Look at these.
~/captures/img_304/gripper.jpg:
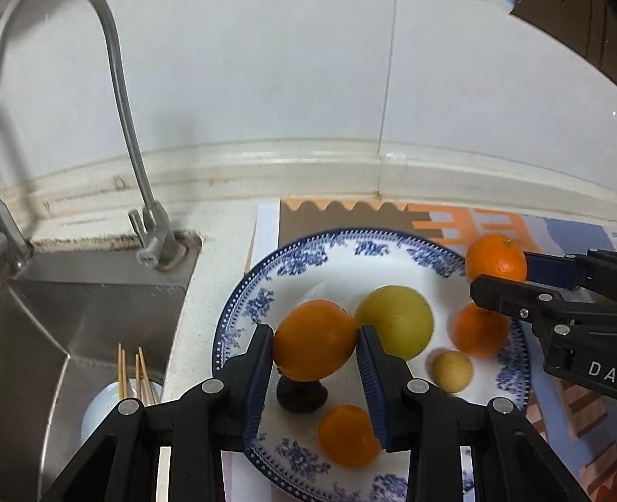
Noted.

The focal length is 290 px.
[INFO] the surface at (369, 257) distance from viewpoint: 23.2 cm
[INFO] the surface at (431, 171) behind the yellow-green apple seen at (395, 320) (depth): 15.2 cm
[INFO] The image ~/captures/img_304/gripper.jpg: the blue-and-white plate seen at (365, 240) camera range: 24.1 cm
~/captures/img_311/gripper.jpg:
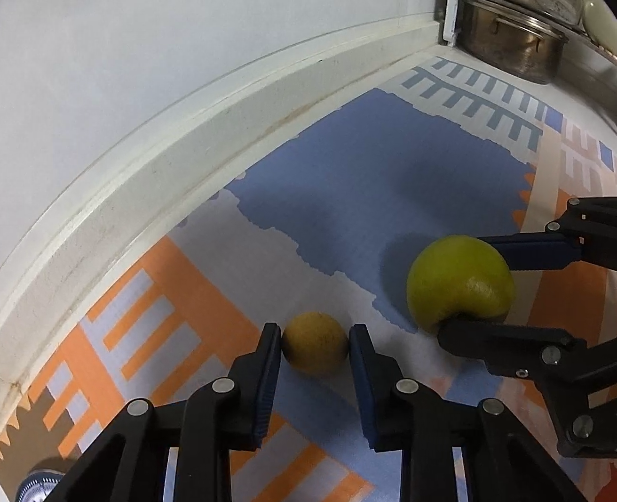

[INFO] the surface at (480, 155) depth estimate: 19.7 cm
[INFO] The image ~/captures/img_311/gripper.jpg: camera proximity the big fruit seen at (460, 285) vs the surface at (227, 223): The big fruit seen at (460, 285)
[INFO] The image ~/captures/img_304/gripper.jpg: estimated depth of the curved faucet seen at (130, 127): 17.2 cm
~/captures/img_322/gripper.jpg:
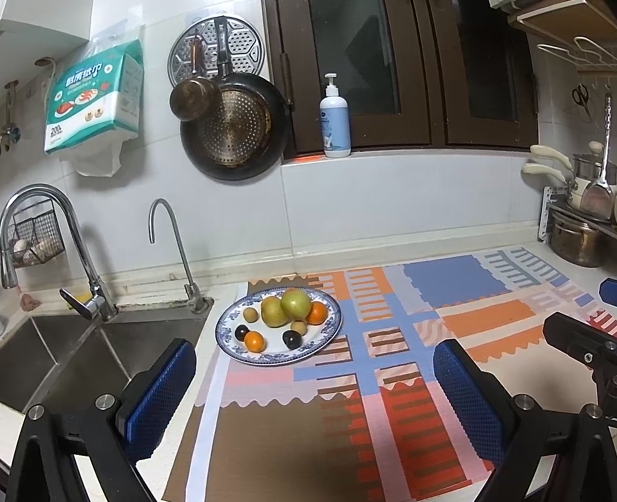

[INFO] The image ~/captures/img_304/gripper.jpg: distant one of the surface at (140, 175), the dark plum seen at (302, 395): The surface at (140, 175)
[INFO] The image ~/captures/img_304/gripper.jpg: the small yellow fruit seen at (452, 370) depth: 14.4 cm
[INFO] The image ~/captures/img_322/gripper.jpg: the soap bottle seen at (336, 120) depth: 55.5 cm
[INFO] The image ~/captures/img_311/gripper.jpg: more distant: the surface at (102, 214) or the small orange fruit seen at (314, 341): The surface at (102, 214)
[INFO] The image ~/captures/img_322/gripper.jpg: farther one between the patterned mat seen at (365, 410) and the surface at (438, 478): The patterned mat seen at (365, 410)
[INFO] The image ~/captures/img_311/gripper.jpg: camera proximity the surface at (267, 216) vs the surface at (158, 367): The surface at (158, 367)
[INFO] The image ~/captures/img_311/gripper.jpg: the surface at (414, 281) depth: 11.6 cm
